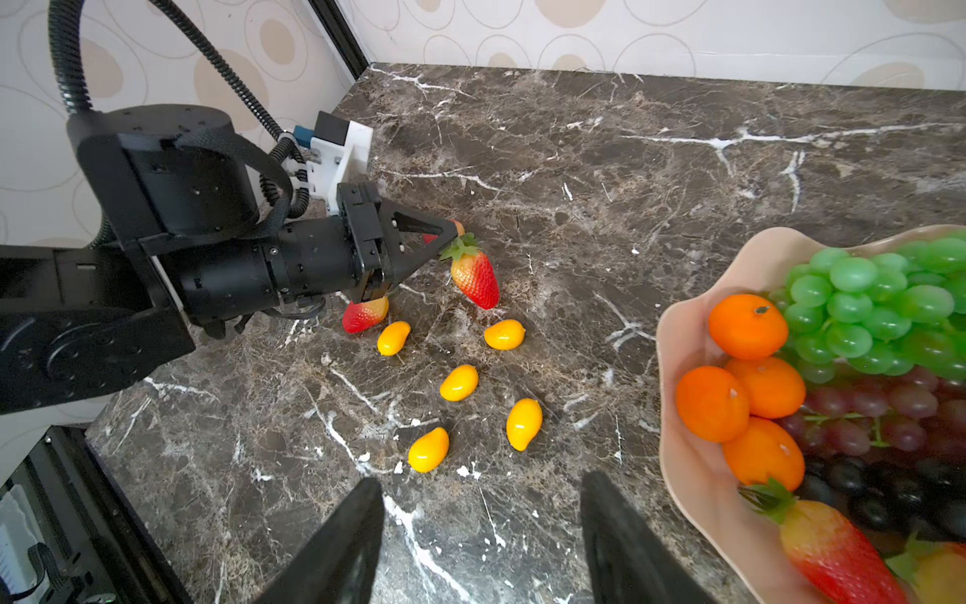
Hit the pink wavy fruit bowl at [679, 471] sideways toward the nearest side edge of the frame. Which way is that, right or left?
Right
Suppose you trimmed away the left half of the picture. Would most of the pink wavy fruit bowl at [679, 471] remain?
Yes
